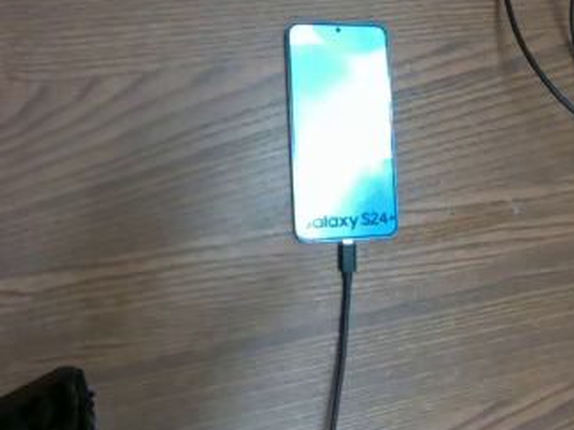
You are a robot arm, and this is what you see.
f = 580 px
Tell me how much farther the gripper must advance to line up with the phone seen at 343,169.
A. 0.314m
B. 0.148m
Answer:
A. 0.314m
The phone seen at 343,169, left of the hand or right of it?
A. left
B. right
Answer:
A. left
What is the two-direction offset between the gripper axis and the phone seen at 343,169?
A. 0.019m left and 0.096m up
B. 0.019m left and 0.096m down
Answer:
B. 0.019m left and 0.096m down
